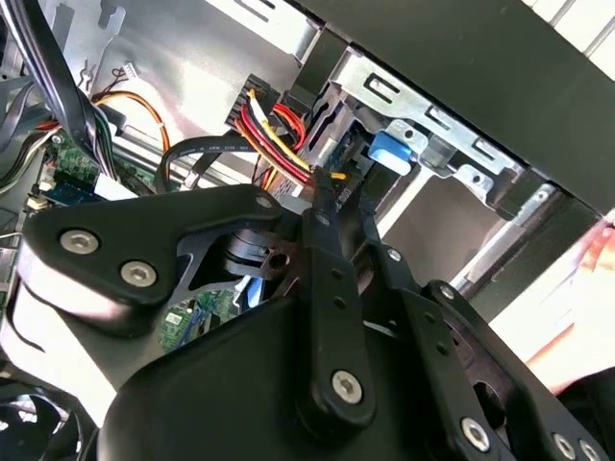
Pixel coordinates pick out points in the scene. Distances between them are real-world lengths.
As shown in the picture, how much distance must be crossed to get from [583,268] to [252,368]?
415 millimetres

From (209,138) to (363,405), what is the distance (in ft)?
0.488

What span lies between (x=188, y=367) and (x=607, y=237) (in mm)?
416

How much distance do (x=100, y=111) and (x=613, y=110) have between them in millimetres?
243

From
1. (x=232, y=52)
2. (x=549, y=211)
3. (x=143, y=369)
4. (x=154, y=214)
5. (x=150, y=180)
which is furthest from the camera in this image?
(x=150, y=180)

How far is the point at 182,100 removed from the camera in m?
0.283

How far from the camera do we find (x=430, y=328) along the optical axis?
8.7cm

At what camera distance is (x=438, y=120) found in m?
0.130

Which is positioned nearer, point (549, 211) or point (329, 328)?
point (329, 328)

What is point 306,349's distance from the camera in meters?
0.071

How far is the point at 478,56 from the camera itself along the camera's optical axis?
0.117m

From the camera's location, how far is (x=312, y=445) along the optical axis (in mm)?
61

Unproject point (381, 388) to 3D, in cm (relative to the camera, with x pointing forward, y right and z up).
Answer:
(7.6, 1.5, -3.2)

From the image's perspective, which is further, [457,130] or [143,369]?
[457,130]

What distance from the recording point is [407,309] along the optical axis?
9.2cm

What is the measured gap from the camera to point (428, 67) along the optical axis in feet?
0.386

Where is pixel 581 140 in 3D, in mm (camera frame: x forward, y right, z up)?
(132, 97, 31)
